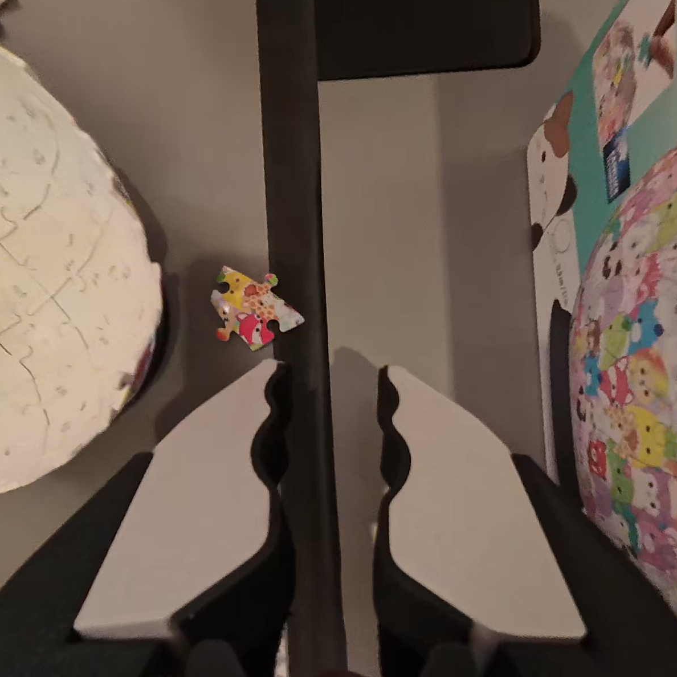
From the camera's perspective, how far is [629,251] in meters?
0.131

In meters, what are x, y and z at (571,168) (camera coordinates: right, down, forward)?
(0.078, -0.054, 0.166)

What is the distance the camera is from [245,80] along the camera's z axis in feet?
0.714

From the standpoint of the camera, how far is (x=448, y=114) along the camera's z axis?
21.2 cm

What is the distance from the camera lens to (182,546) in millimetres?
68

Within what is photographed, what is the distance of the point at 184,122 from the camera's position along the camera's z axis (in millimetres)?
215

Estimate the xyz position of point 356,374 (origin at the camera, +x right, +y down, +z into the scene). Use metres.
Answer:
(0.007, 0.018, 0.193)

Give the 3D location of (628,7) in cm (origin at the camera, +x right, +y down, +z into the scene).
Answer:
(7.6, -8.4, 13.7)

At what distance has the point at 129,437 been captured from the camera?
19.0cm

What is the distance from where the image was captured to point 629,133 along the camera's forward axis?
0.133m

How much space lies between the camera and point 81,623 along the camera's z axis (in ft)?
0.185

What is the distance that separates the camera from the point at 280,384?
12.0 cm
